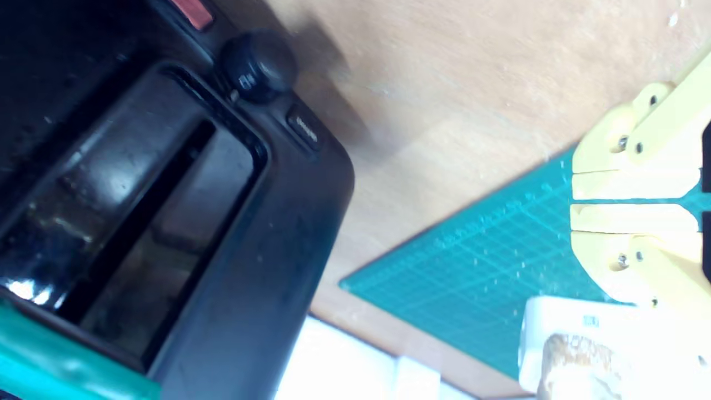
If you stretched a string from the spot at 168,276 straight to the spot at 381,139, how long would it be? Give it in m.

I'd say 0.185 m.

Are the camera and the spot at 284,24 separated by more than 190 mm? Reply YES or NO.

YES

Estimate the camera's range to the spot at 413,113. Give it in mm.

The depth is 275 mm.

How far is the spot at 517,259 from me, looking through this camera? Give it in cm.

Depth: 36.4 cm.

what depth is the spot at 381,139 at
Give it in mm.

The spot at 381,139 sits about 303 mm away.

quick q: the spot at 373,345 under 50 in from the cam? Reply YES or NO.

YES

